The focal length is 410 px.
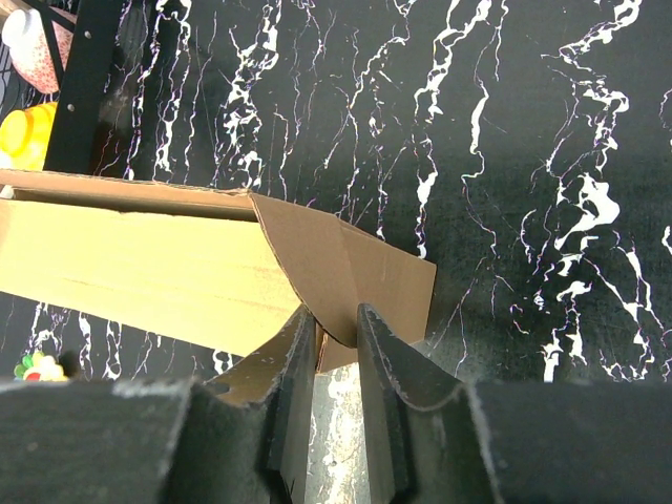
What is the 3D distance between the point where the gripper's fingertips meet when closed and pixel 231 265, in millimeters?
62

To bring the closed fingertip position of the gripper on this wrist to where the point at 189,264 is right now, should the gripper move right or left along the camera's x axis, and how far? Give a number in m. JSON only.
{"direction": "left", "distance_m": 0.070}

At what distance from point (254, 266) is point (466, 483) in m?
0.158

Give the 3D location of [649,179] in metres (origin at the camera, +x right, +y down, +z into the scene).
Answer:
(0.213, -0.053, 0.280)

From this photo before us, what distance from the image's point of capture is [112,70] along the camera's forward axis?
55.6cm

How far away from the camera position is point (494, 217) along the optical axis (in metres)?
0.318

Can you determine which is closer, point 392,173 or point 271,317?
point 271,317

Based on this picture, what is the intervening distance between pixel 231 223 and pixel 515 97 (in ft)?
0.852

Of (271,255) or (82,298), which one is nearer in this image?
(271,255)

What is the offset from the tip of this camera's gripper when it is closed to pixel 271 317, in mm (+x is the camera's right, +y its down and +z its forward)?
(-27, 6, 25)

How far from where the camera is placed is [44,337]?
20.69 inches

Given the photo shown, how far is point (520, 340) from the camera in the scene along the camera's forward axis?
0.297 m

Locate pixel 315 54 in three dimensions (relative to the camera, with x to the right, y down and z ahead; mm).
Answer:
(-25, -206, 416)

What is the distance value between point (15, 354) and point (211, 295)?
20.91 inches

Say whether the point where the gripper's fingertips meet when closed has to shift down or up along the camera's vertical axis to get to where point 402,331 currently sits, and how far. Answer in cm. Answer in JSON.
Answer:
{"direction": "down", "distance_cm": 3.0}

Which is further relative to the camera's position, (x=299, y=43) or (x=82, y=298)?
(x=299, y=43)

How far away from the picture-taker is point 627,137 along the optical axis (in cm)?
28.9

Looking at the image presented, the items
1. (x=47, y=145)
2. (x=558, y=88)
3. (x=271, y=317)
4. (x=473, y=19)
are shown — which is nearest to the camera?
(x=271, y=317)

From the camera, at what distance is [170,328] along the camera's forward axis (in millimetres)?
196

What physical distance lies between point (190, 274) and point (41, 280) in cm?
11.6

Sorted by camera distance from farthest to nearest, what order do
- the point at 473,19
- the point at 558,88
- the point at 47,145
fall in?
the point at 47,145, the point at 473,19, the point at 558,88

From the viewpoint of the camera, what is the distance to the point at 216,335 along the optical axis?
7.27 inches

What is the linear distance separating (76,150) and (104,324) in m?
0.214

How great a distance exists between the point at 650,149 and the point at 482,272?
0.141m

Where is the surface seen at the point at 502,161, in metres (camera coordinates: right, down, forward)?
(0.128, -0.075, 0.323)

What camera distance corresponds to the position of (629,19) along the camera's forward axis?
0.987ft

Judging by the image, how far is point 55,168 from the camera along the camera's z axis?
47.2 cm
